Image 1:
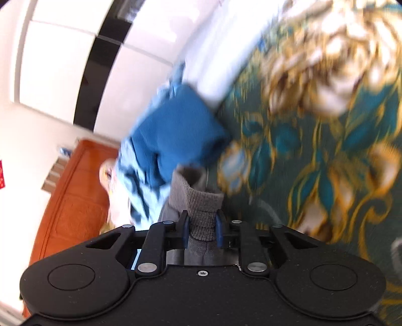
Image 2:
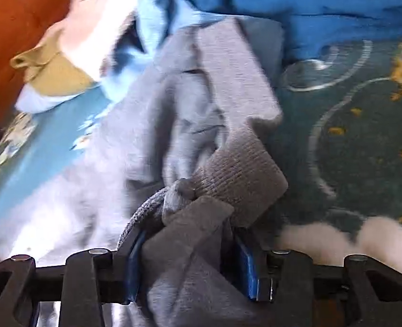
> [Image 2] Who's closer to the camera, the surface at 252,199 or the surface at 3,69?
The surface at 252,199.
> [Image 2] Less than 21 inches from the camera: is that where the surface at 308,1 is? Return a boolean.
True
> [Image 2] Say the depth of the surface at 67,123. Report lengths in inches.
23.9 inches.
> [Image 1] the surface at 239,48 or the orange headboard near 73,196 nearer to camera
The surface at 239,48.
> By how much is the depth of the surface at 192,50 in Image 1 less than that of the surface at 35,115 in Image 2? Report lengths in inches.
10.8 inches.
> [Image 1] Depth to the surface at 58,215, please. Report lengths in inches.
40.9 inches.
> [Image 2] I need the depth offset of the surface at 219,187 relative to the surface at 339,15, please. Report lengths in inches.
-4.6 inches.
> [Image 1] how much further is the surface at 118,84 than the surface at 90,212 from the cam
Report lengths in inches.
14.1 inches.
